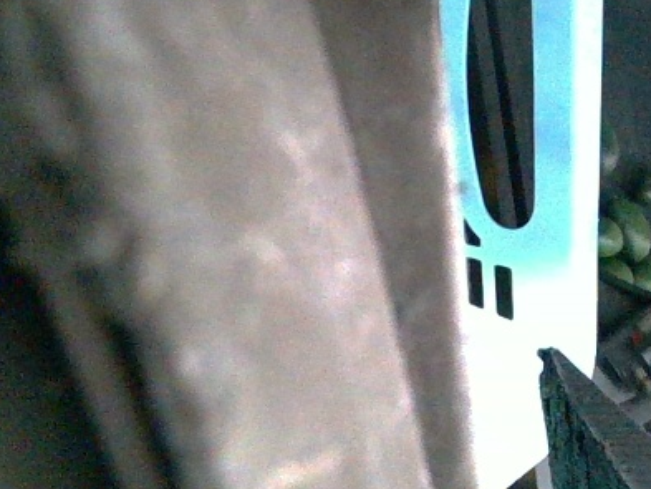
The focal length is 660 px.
Relative to the camera, the surface at column 545, row 262 is deeper than the surface at column 622, row 469 by 16.7 centimetres.
By my estimate, the surface at column 620, row 459 is 7.2 centimetres from the camera.
Looking at the surface at column 527, row 256 and the surface at column 612, row 471, what sits nearer the lens is the surface at column 612, row 471.
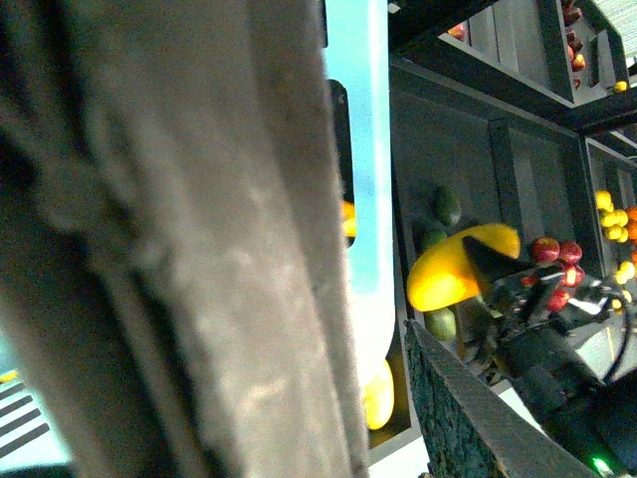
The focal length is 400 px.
By my estimate, the surface at column 610, row 455 is 26.1 centimetres from the camera.
Looking at the surface at column 599, row 437 and the surface at column 497, row 251, what sits nearer the lens is the surface at column 599, row 437.
